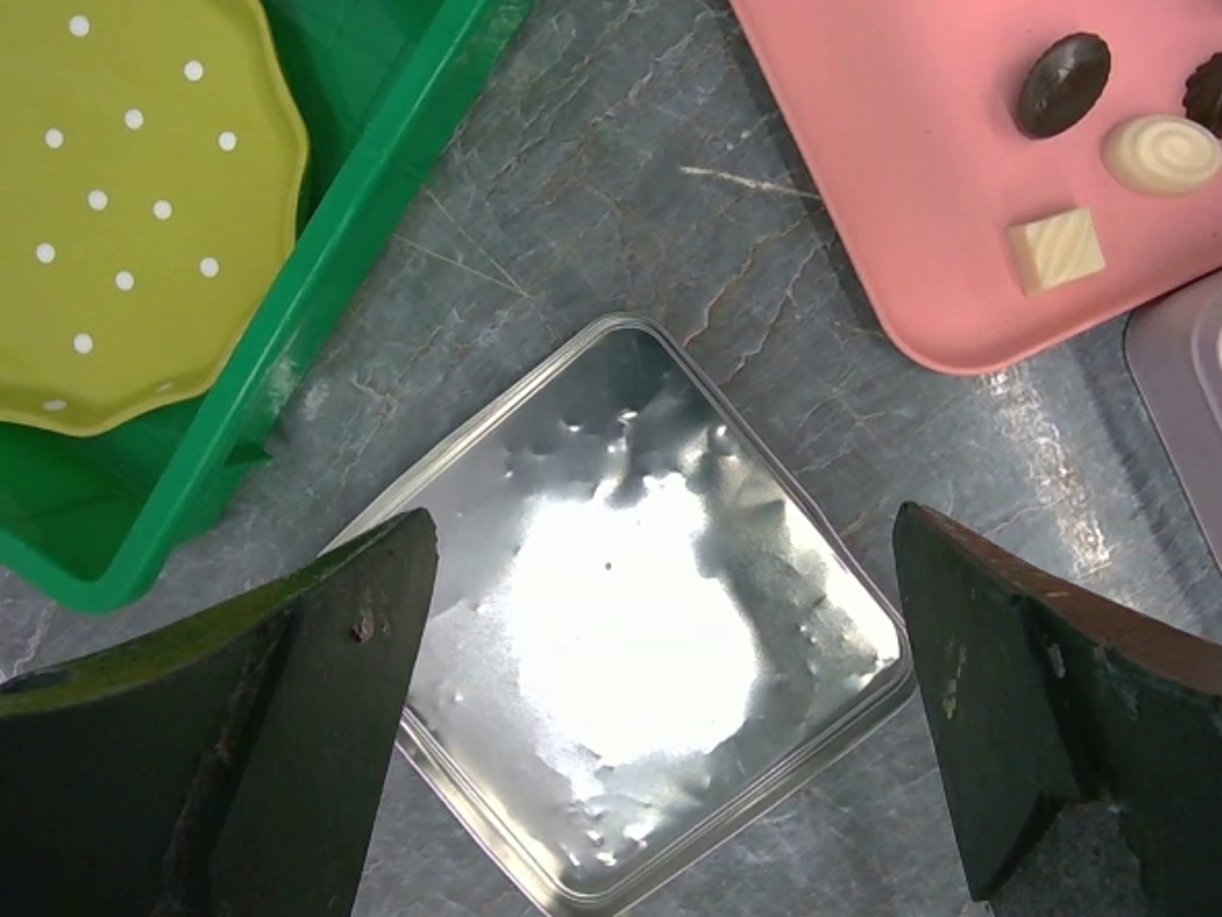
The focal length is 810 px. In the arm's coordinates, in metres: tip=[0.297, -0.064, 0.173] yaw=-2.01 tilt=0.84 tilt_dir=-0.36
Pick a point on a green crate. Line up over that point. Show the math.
Green crate: at (393, 40)
Spot straight below the gripper: (707, 454)
Error right in the picture ≈ -0.117 m
Error up in the picture ≈ 0.158 m
Picture right, in the arm's axes = (cos(yaw), sin(yaw)) = (cos(-2.01), sin(-2.01)) = (-0.425, -0.905)
Picture up, in the arm's axes = (-sin(yaw), cos(yaw)) = (0.905, -0.425)
Move = error right × picture right + error up × picture up = -0.117 × (-0.425, -0.905) + 0.158 × (0.905, -0.425) = (0.193, 0.039) m
Goal = tip + move = (0.297, -0.064) + (0.193, 0.039) = (0.490, -0.025) m
Distance to move = √(0.193² + 0.039²) = 0.197 m
Lined up to begin with (within 0.02 m)? 0.197 ≥ 0.02, so no
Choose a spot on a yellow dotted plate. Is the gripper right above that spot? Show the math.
Yellow dotted plate: at (153, 141)
Spot straight below the gripper: (707, 454)
Error right in the picture ≈ -0.208 m
Error up in the picture ≈ 0.121 m
Picture right, in the arm's axes = (cos(yaw), sin(yaw)) = (cos(-2.01), sin(-2.01)) = (-0.425, -0.905)
Picture up, in the arm's axes = (-sin(yaw), cos(yaw)) = (0.905, -0.425)
Move = error right × picture right + error up × picture up = -0.208 × (-0.425, -0.905) + 0.121 × (0.905, -0.425) = (0.198, 0.137) m
Goal = tip + move = (0.297, -0.064) + (0.198, 0.137) = (0.495, 0.073) m
Distance to move = √(0.198² + 0.137²) = 0.241 m
Lined up (within 0.02 m)? 0.241 ≥ 0.02, so no
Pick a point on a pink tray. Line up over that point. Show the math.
Pink tray: at (896, 38)
Spot straight below the gripper: (707, 454)
Error right in the picture ≈ 0.070 m
Error up in the picture ≈ 0.151 m
Picture right, in the arm's axes = (cos(yaw), sin(yaw)) = (cos(-2.01), sin(-2.01)) = (-0.425, -0.905)
Picture up, in the arm's axes = (-sin(yaw), cos(yaw)) = (0.905, -0.425)
Move = error right × picture right + error up × picture up = 0.070 × (-0.425, -0.905) + 0.151 × (0.905, -0.425) = (0.107, -0.128) m
Goal = tip + move = (0.297, -0.064) + (0.107, -0.128) = (0.404, -0.192) m
Distance to move = √(0.107² + (-0.128)²) = 0.167 m
Lined up to begin with (within 0.02 m)? 0.167 ≥ 0.02, so no
